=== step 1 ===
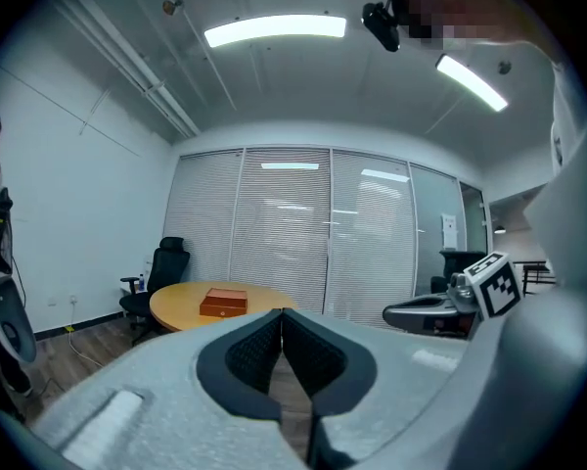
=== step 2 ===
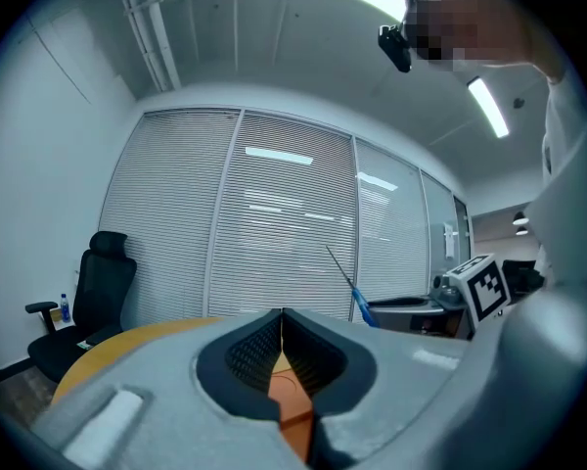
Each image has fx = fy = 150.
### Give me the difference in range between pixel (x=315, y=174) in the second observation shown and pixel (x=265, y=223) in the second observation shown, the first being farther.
0.16 m

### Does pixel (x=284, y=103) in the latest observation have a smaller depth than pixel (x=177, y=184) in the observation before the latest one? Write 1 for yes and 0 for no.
1

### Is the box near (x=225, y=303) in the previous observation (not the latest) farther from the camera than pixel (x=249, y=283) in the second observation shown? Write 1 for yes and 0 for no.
0

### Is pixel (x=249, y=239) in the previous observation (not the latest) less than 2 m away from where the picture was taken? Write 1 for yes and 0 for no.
1

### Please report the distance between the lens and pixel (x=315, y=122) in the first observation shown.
1.79 m

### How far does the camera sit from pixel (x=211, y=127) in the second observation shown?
1.02 m

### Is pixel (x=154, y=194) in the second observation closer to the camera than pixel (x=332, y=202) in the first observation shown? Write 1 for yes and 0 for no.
1

